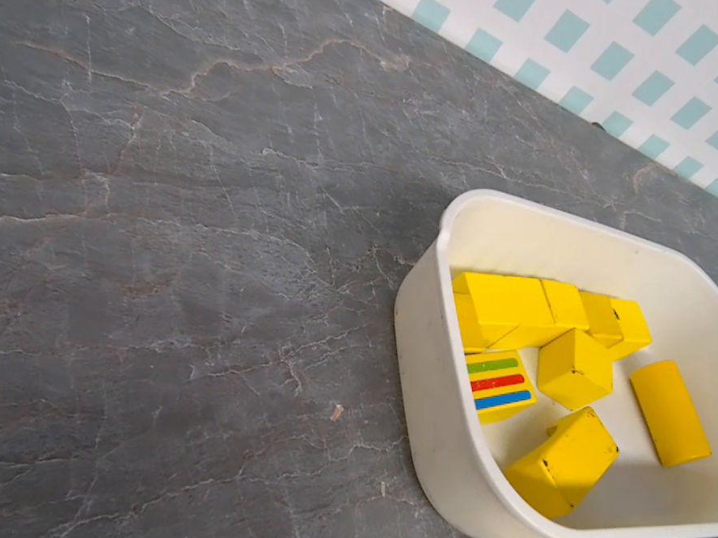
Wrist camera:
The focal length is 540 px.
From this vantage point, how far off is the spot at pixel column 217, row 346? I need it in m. Approx. 0.239 m
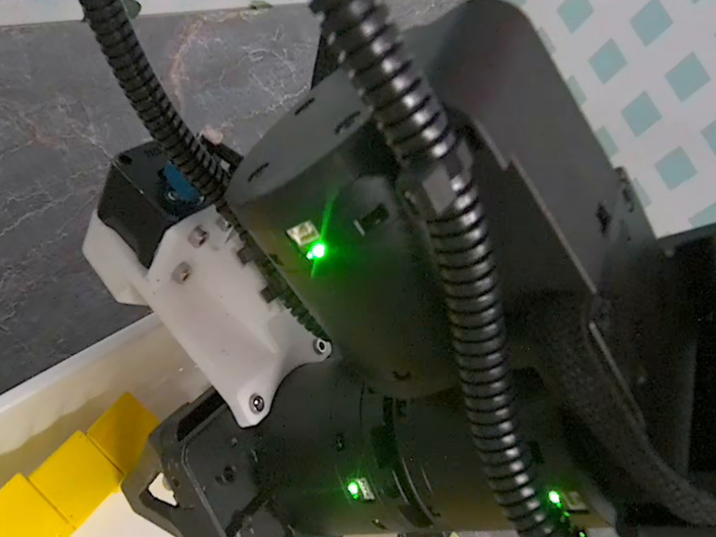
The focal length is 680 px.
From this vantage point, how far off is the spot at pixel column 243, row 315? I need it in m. Approx. 0.225 m
